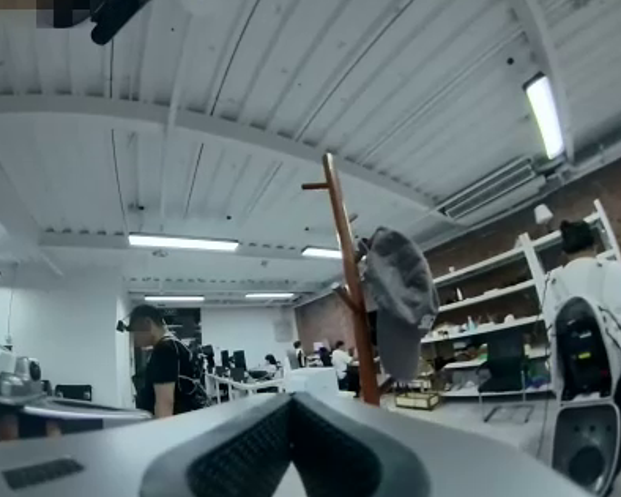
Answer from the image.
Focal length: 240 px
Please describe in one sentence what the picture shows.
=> The picture shows a grey cap hanging from a brown wooden coat stand in a large room, with several people and white shelving in the background.
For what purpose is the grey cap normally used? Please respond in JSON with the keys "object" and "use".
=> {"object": "grey cap", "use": "worn on the head, often to shade the face and eyes"}
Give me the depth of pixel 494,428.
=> 164 centimetres, roughly.
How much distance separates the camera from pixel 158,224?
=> 264 centimetres from the camera.
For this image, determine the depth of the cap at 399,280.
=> About 40 centimetres.
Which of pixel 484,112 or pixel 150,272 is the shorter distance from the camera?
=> That's pixel 484,112.
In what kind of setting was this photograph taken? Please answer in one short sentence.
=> The photograph was taken indoors, in what appears to be an office or workshop.
